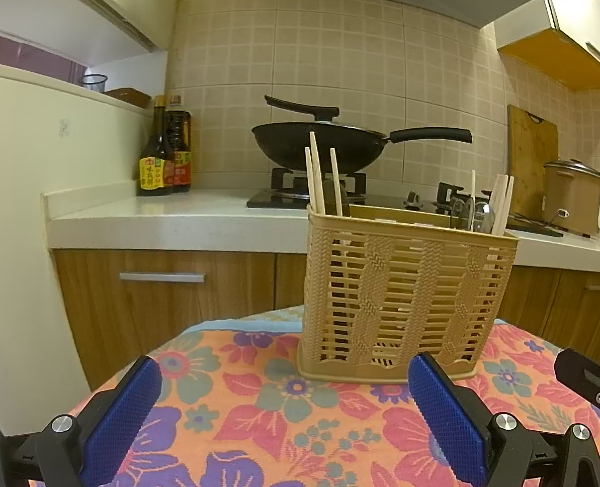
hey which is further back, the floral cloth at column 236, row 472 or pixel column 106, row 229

pixel column 106, row 229

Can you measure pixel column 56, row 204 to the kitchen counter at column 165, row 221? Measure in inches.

about 9.1 inches

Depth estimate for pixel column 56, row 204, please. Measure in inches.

about 16.1 inches

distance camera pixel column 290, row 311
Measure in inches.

about 15.1 inches

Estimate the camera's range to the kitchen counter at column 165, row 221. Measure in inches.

about 16.2 inches

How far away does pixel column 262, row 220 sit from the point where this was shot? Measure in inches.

about 16.5 inches

